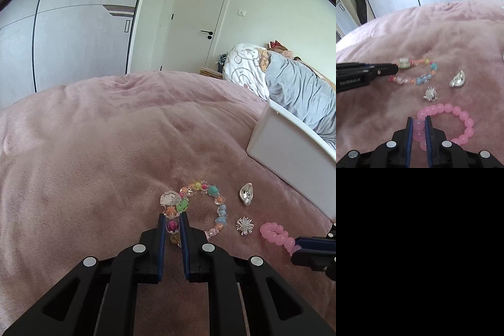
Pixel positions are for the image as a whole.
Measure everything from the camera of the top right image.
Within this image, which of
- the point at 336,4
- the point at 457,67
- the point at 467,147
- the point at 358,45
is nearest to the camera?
the point at 467,147

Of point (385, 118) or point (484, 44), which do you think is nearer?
point (385, 118)

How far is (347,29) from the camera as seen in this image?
151.1 centimetres

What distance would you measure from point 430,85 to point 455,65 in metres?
0.057

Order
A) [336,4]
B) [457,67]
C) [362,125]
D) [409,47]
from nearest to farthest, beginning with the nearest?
[362,125]
[457,67]
[409,47]
[336,4]

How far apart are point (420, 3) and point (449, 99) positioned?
1561mm

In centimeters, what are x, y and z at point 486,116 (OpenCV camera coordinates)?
(8.4, 4.0, 13.7)

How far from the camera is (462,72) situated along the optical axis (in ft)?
0.620

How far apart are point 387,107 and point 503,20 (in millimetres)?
390

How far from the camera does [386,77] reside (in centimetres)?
21.8

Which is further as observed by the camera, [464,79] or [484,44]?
[484,44]

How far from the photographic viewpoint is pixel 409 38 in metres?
0.294

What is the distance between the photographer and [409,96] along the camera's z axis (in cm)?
18.8

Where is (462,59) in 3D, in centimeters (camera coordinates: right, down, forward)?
(7.5, -4.4, 20.9)

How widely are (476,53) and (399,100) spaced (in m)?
0.160

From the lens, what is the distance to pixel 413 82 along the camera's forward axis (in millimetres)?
201

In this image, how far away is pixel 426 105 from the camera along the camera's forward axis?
17.3cm

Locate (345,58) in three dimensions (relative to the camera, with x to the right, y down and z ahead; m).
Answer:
(-0.211, -0.075, 0.304)

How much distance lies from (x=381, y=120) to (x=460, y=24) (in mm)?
290

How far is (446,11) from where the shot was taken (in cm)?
36.6

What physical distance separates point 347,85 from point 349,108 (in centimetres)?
8.6

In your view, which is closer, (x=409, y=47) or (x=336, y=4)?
(x=409, y=47)

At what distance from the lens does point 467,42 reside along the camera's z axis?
0.765 ft
